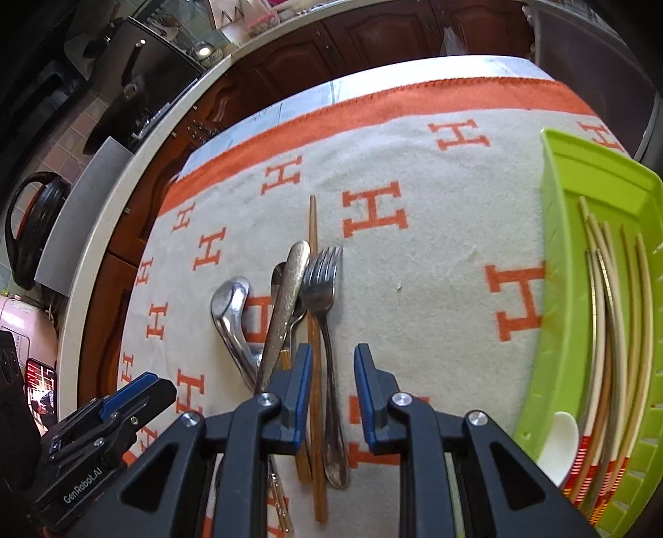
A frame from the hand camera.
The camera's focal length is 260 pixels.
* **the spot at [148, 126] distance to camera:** 49.4 cm
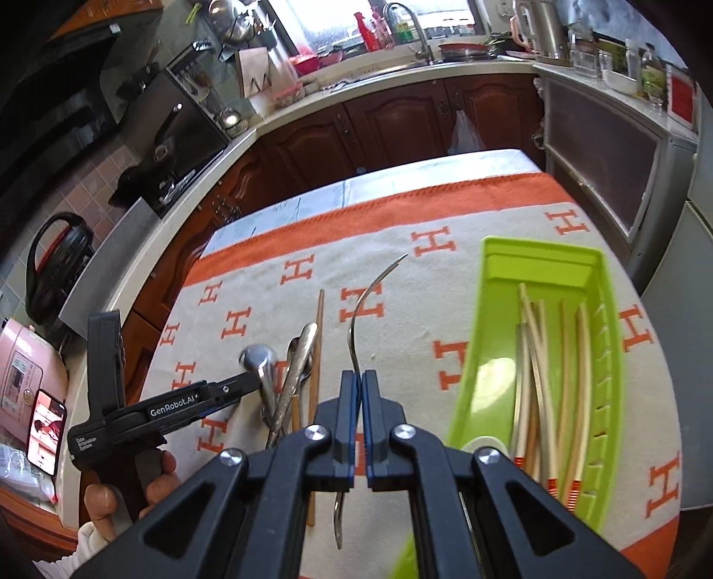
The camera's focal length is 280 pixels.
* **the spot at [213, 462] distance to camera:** 6.0 cm
